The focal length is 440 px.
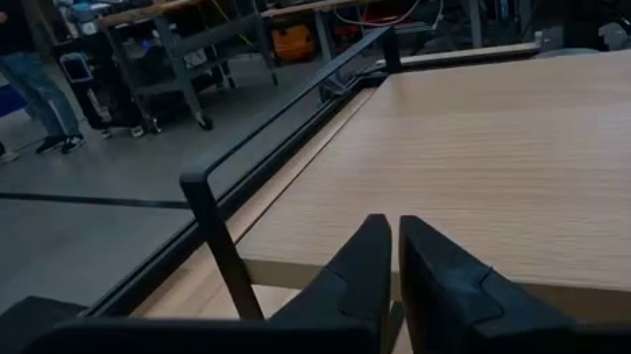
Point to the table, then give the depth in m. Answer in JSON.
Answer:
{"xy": [168, 8], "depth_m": 3.187}

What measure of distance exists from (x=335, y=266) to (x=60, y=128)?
4.19 meters

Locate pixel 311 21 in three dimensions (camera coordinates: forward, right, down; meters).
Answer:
(3.637, -0.027, -1.294)

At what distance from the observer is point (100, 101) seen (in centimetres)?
362.4

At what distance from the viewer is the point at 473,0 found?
9.715ft

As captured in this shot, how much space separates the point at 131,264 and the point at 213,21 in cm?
220.0

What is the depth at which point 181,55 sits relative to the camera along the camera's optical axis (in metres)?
3.27

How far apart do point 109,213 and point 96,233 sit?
0.21m

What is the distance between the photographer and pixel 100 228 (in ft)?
8.39

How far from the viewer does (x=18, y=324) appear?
1964mm

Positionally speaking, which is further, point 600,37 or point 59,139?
point 59,139

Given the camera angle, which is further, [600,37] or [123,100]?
[123,100]

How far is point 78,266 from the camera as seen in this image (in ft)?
7.41

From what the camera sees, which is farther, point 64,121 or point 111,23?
point 64,121

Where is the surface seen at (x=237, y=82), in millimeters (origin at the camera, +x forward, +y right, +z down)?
(4126, -702, -873)

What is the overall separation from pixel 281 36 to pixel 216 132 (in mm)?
1082

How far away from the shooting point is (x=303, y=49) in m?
3.76

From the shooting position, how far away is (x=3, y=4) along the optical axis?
10.637ft
